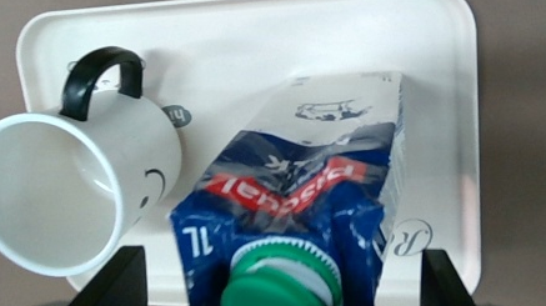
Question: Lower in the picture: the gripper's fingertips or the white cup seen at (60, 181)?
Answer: the gripper's fingertips

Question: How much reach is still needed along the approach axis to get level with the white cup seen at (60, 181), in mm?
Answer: 156 mm

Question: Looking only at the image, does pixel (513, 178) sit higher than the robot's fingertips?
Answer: yes

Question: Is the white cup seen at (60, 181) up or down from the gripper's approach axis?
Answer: down

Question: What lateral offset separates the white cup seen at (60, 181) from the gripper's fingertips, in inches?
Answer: 6.3 in to the left

